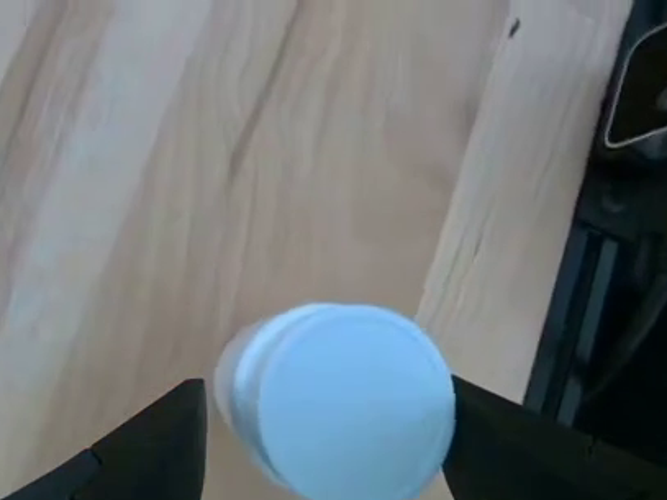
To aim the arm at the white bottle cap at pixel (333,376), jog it 0.001 m to the right and 0.013 m up.
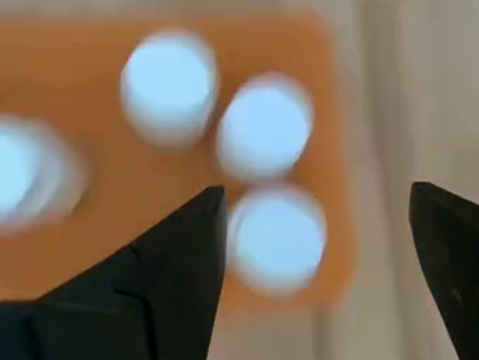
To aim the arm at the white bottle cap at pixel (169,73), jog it 0.051 m to the left and 0.012 m up.
